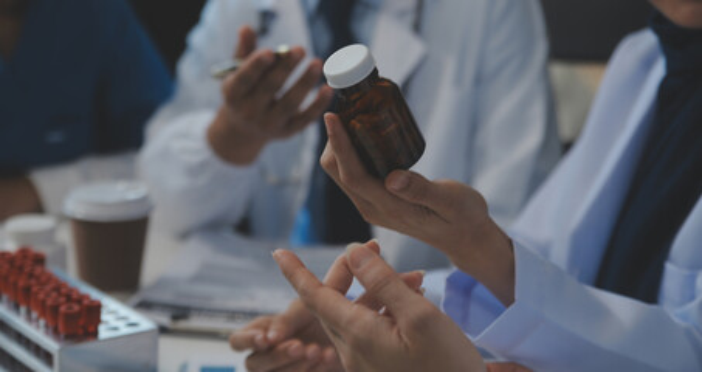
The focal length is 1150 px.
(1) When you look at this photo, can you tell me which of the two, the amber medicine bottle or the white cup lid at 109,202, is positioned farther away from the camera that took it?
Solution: white cup lid
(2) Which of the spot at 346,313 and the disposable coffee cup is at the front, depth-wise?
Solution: spot at 346,313
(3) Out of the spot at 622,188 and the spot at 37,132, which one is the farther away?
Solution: spot at 37,132
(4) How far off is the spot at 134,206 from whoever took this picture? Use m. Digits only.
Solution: 1.183
